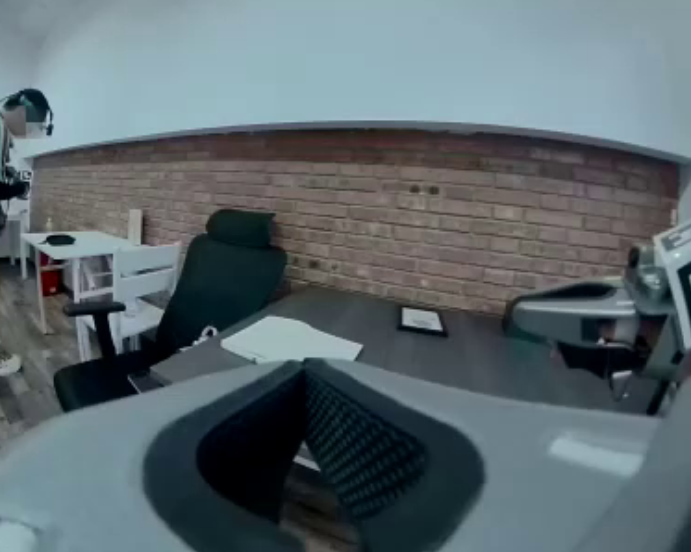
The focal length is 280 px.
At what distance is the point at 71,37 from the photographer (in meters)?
1.311

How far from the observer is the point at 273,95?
3.181 feet

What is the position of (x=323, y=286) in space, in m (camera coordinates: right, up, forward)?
(-0.095, -0.045, 1.213)

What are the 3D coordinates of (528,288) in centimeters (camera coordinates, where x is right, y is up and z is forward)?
(69.4, -6.4, 100.1)

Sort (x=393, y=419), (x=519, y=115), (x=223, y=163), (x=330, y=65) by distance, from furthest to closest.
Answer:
(x=223, y=163), (x=330, y=65), (x=519, y=115), (x=393, y=419)

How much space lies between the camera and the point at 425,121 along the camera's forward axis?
86.3cm

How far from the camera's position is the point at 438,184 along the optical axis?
1.018 m

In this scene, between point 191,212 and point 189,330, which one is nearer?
point 189,330

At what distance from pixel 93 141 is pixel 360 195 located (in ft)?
6.373

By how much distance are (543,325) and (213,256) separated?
1189 millimetres

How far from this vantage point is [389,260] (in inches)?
44.12

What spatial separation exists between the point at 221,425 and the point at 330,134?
1.195 meters

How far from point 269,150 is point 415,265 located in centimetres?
82.1

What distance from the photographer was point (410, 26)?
2.563ft

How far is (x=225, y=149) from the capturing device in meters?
1.227

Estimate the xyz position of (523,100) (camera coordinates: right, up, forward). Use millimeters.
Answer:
(617, 551, 759)

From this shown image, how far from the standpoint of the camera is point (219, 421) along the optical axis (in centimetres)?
7.1

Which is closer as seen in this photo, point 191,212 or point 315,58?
point 315,58

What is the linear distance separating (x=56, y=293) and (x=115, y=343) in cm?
197.1

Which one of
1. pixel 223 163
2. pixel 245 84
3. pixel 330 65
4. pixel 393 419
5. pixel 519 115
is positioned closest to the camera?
pixel 393 419

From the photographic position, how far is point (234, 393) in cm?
8.6

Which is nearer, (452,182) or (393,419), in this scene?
(393,419)

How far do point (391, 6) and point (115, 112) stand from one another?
176.0cm
